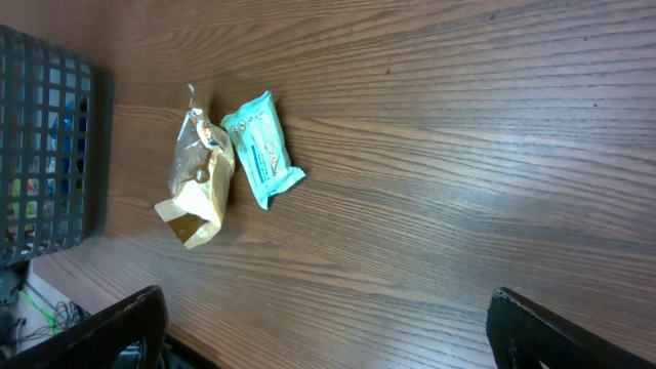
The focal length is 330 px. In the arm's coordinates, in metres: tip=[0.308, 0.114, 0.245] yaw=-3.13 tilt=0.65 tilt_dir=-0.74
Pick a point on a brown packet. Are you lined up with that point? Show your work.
Brown packet: pixel (192, 211)
Spot straight below the gripper: (455, 219)
Gap right in the picture ≈ -0.303 m
Gap up in the picture ≈ -0.002 m
Picture right, in the arm's axes = (cos(yaw), sin(yaw)) = (cos(-3.13), sin(-3.13)) = (-1.000, -0.012)
Picture up, in the arm's axes = (-sin(yaw), cos(yaw)) = (0.012, -1.000)
Move = gap right · picture right + gap up · picture up = -0.303 · (-1.000, -0.012) + (-0.002) · (0.012, -1.000) = (0.303, 0.006) m
Target = tip + move = (0.308, 0.114) + (0.303, 0.006) = (0.611, 0.120) m
Length of the move = √(0.303² + 0.006²) = 0.303 m
Lined up (within 0.02 m)? 0.303 ≥ 0.02, so no
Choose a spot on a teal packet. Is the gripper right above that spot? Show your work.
Teal packet: pixel (251, 126)
Spot straight below the gripper: (455, 219)
Gap right in the picture ≈ -0.230 m
Gap up in the picture ≈ 0.103 m
Picture right, in the arm's axes = (cos(yaw), sin(yaw)) = (cos(-3.13), sin(-3.13)) = (-1.000, -0.012)
Picture up, in the arm's axes = (-sin(yaw), cos(yaw)) = (0.012, -1.000)
Move = gap right · picture right + gap up · picture up = -0.230 · (-1.000, -0.012) + 0.103 · (0.012, -1.000) = (0.231, -0.100) m
Target = tip + move = (0.308, 0.114) + (0.231, -0.100) = (0.539, 0.014) m
Length of the move = √(0.231² + (-0.100)²) = 0.252 m
Lined up (within 0.02 m)? 0.252 ≥ 0.02, so no
